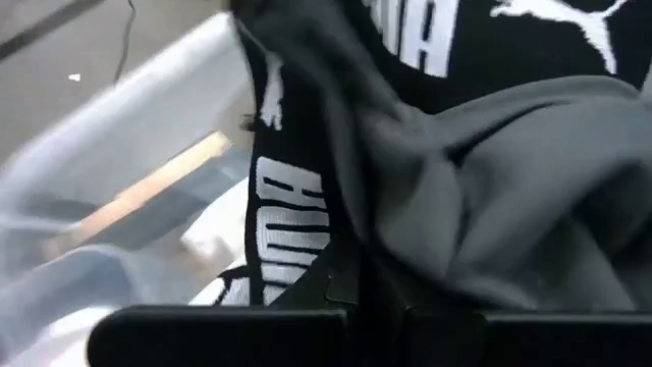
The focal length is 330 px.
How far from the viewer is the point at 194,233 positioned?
0.235 meters

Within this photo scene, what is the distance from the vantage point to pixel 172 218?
23.7cm

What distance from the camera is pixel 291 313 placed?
3.6cm

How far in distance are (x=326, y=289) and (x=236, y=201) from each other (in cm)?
18.6

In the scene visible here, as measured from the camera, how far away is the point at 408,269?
0.073 m

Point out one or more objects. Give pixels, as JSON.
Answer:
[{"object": "dark cloth", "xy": [489, 204]}, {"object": "white-lettered black waistband", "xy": [280, 229]}]

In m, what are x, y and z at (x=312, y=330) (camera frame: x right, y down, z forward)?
(-0.002, 0.015, 0.035)

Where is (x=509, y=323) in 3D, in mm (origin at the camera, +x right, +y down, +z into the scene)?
(19, 15, 35)

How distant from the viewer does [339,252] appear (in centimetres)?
8.2

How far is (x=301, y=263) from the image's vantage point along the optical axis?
0.112 m

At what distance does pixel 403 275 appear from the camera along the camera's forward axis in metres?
0.070

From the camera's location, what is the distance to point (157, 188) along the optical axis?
0.788ft

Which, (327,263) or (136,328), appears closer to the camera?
(136,328)

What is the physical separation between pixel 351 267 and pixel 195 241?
0.190 m
